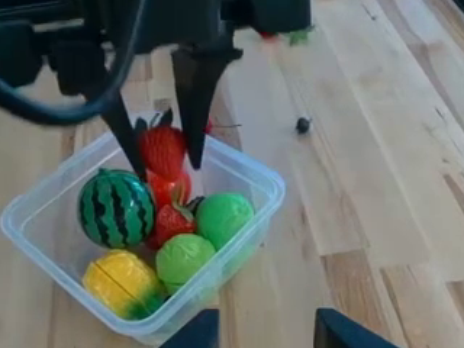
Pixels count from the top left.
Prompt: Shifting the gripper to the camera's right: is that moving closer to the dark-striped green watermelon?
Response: no

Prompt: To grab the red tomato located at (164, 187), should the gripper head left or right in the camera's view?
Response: left

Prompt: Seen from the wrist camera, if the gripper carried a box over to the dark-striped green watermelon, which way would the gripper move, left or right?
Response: left

